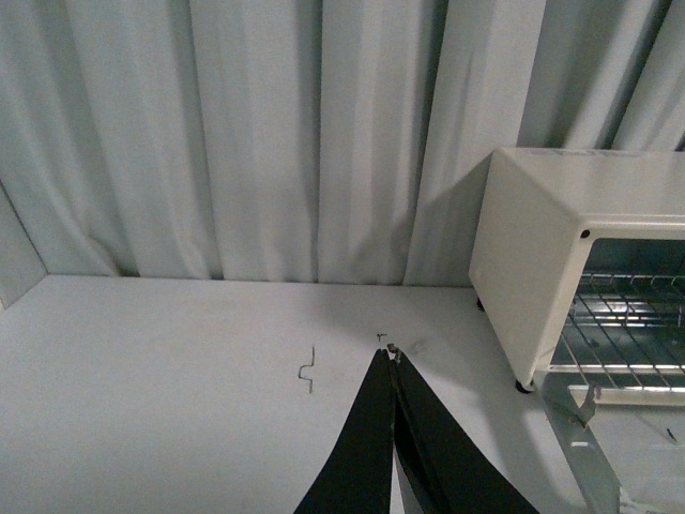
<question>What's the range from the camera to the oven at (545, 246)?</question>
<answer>The camera is 14.3 inches from the oven at (545, 246).</answer>
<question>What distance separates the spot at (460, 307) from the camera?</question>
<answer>22.1 inches from the camera.</answer>
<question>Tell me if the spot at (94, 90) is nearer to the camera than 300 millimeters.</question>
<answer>No</answer>
